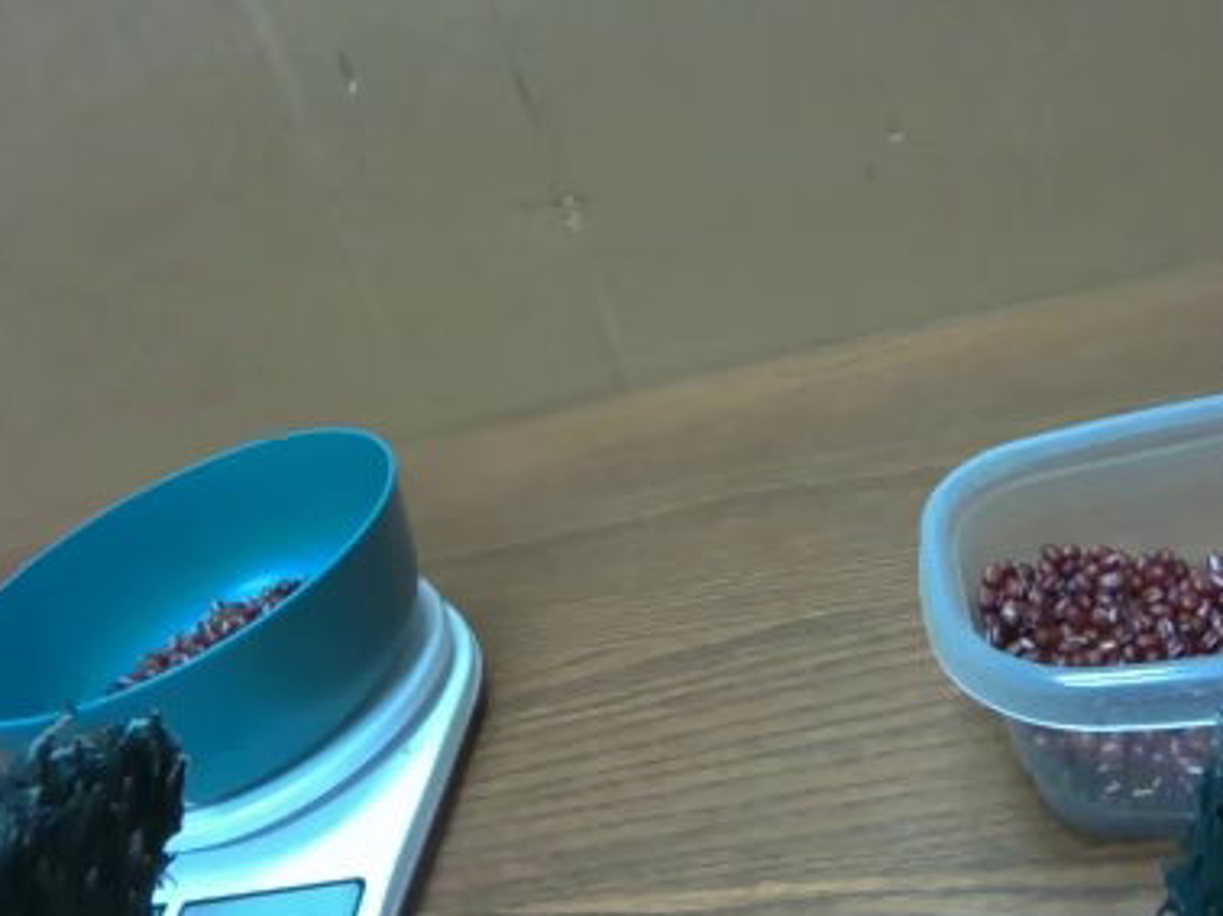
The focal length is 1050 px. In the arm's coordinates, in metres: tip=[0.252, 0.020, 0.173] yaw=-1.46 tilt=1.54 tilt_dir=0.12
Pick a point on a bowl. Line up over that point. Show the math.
Bowl: at (283, 513)
Going straight down, the gripper lands: below the picture
Gap right in the picture ≈ -0.222 m
Gap up in the picture ≈ 0.316 m
Picture right, in the arm's axes = (cos(yaw), sin(yaw)) = (cos(-1.46), sin(-1.46)) = (0.111, -0.994)
Picture up, in the arm's axes = (-sin(yaw), cos(yaw)) = (0.994, 0.111)
Move = gap right × picture right + gap up × picture up = -0.222 × (0.111, -0.994) + 0.316 × (0.994, 0.111) = (0.289, 0.256) m
Target = tip + move = (0.252, 0.020) + (0.289, 0.256) = (0.541, 0.276) m
Distance to move = √(0.289² + 0.256²) = 0.386 m
Lined up already (within 0.02 m)? 0.386 ≥ 0.02, so no
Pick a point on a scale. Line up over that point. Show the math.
Scale: at (296, 869)
Going straight down, the gripper lands: below the picture
Gap right in the picture ≈ -0.184 m
Gap up in the picture ≈ 0.164 m
Picture right, in the arm's axes = (cos(yaw), sin(yaw)) = (cos(-1.46), sin(-1.46)) = (0.111, -0.994)
Picture up, in the arm's axes = (-sin(yaw), cos(yaw)) = (0.994, 0.111)
Move = gap right × picture right + gap up × picture up = -0.184 × (0.111, -0.994) + 0.164 × (0.994, 0.111) = (0.143, 0.201) m
Target = tip + move = (0.252, 0.020) + (0.143, 0.201) = (0.395, 0.221) m
Distance to move = √(0.143² + 0.201²) = 0.247 m
Lined up already (within 0.02 m)? 0.247 ≥ 0.02, so no
